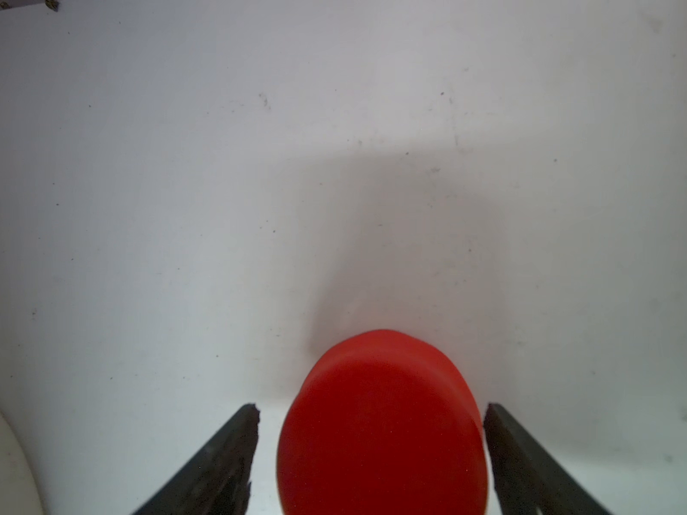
Input: Taking 4 cm as the threshold, is the round red screw lid @ (383,428) beyond it from the camera? (yes/no)
Output: yes
Input: Taking 17 cm as the threshold, is the spot at pixel (317,180) beyond it from the camera? (yes/no)
Output: no
Input: Taking 30 cm as the threshold, is the spot at pixel (368,114) beyond it from the camera? (yes/no)
Output: no
